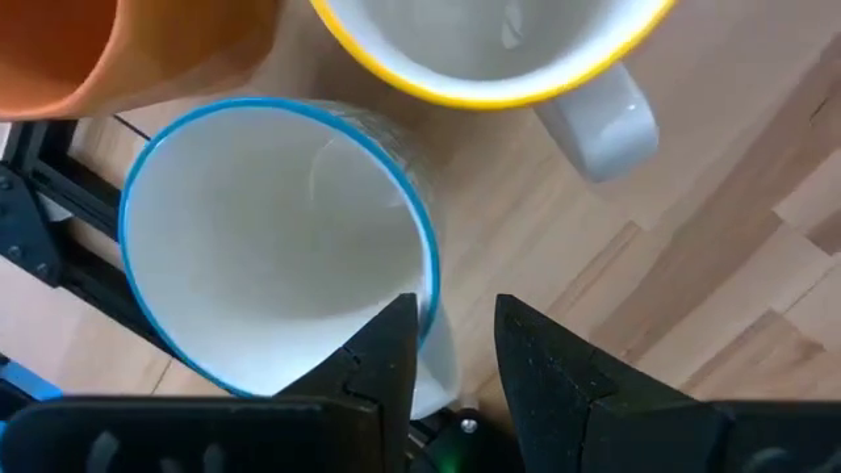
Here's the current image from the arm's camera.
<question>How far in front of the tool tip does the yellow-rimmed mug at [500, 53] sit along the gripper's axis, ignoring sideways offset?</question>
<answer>Still 4.2 inches.</answer>
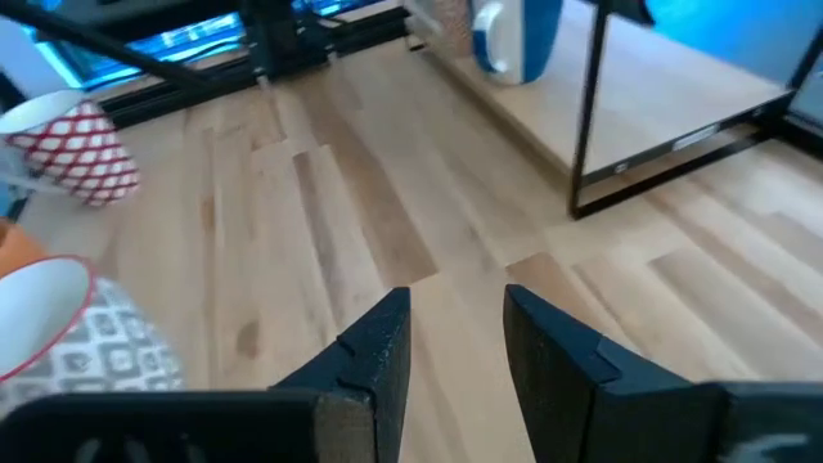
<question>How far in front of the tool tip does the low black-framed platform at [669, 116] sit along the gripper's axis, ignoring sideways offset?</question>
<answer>Still 9.8 inches.</answer>
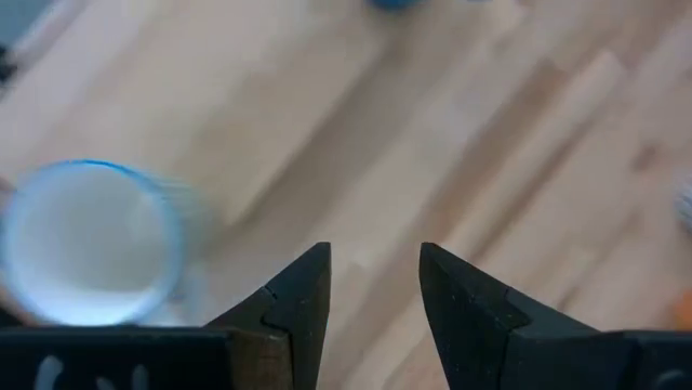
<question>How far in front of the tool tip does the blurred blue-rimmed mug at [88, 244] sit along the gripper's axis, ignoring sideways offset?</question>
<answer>Still 2.1 inches.</answer>
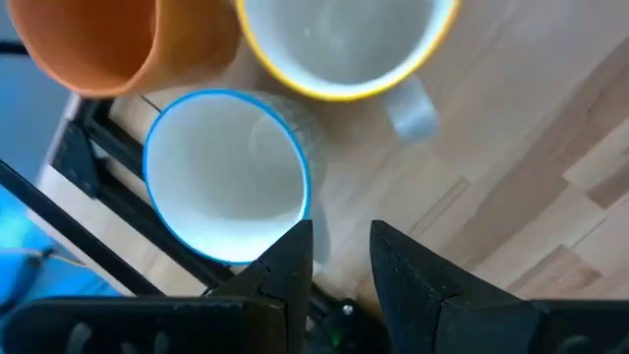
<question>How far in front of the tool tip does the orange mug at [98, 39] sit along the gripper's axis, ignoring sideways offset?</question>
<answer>Still 4.8 inches.</answer>
